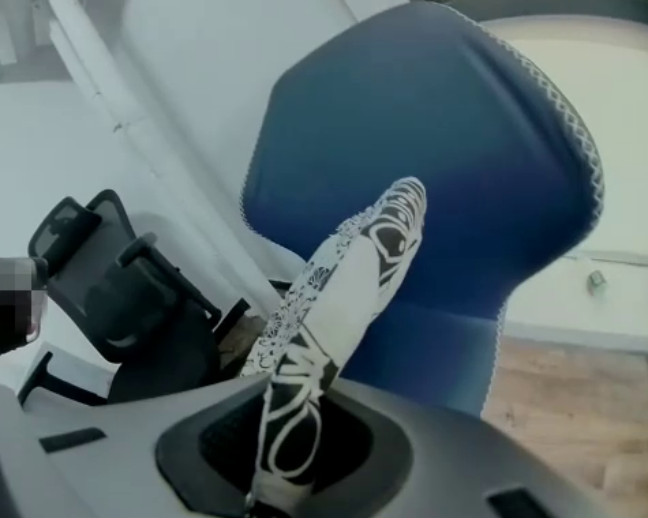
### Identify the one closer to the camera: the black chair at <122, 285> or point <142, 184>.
black chair at <122, 285>

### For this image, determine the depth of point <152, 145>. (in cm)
42.7

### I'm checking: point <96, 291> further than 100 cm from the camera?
no

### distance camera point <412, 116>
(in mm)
181

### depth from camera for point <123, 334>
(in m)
0.560

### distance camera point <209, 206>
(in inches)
22.9

